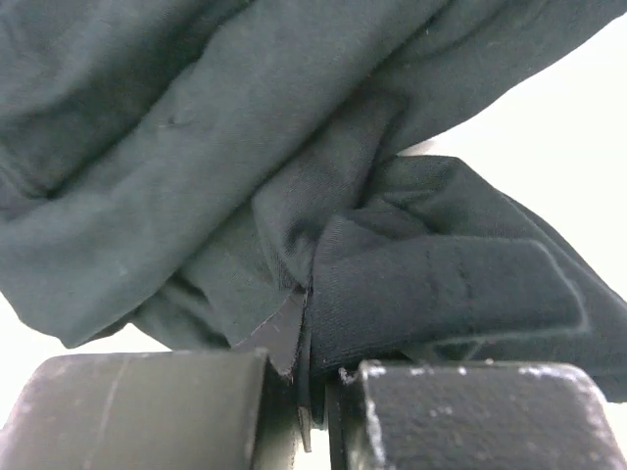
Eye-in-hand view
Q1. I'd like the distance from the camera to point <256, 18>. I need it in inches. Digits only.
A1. 5.0

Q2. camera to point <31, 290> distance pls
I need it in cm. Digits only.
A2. 18.5

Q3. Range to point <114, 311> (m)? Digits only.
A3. 0.178

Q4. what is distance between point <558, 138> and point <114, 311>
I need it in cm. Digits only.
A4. 19.6

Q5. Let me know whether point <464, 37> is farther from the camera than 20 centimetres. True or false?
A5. False

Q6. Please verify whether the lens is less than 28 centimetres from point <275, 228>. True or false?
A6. True

